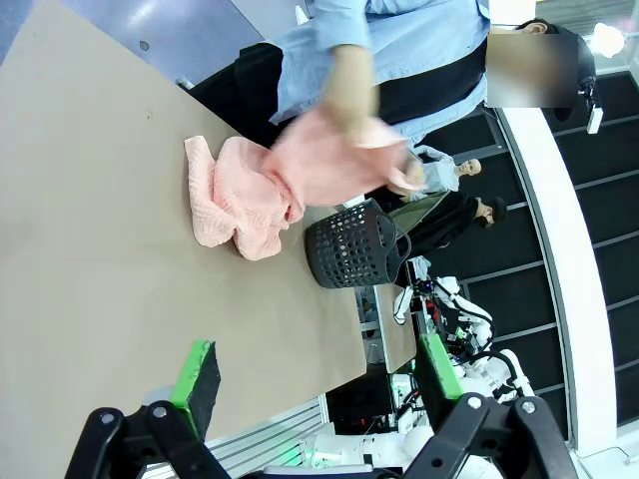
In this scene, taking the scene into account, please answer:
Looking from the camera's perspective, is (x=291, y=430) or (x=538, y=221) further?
(x=538, y=221)

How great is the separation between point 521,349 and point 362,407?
134.35 inches

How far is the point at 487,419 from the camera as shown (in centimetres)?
9.5

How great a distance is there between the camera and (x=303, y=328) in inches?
32.75

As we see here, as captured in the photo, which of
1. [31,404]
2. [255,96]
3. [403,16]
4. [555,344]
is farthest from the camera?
[555,344]

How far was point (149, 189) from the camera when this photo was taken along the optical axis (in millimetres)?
478

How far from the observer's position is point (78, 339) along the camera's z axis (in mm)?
320

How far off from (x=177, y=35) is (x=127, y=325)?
2312 millimetres

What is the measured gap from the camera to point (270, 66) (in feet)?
2.302

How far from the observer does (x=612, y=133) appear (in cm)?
387.9

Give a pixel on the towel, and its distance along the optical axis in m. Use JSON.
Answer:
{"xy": [271, 184], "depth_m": 0.723}

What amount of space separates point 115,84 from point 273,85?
1.186 feet

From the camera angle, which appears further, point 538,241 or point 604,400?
point 538,241

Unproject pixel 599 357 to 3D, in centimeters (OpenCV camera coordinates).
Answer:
(359.5, 143.9, 346.8)

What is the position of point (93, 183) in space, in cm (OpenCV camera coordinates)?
(-27.9, -7.7, 38.4)

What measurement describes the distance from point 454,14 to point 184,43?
6.787 ft

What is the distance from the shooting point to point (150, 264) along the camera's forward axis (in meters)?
0.452

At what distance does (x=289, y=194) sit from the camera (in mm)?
743
